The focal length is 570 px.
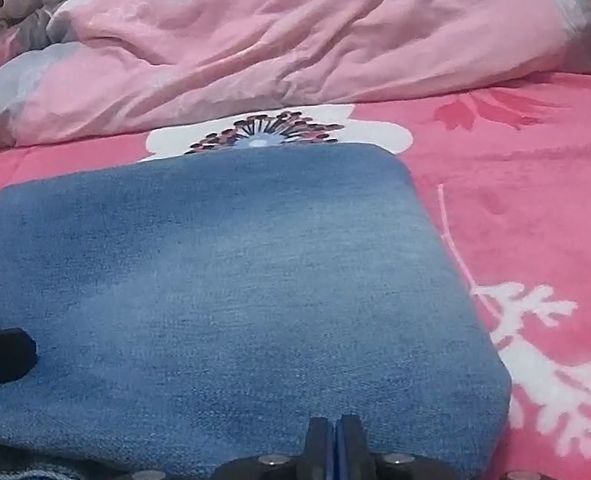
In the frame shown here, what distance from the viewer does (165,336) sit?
0.652 feet

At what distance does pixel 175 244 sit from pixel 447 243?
5.35 inches

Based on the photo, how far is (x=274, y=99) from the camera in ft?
1.780

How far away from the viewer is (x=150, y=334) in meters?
0.200

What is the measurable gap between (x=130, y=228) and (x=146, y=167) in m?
0.044

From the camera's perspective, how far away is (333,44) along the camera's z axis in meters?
0.549

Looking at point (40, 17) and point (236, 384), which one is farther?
point (40, 17)

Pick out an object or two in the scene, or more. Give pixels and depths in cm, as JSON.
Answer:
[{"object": "folded denim", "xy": [212, 298], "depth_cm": 21.5}]

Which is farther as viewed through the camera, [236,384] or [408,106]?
[408,106]

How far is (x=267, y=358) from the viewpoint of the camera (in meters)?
0.184

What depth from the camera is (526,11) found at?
53.5 centimetres

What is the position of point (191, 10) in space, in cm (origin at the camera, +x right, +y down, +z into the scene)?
(-12.0, -26.5, 61.6)

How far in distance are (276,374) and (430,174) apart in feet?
0.760

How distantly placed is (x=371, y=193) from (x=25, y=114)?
49.7 cm

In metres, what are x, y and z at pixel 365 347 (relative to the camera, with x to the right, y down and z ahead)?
(0.023, 0.035, 0.184)

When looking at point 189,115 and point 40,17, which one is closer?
point 189,115

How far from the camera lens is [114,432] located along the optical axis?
14.5 cm

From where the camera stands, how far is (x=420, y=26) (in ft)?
1.786
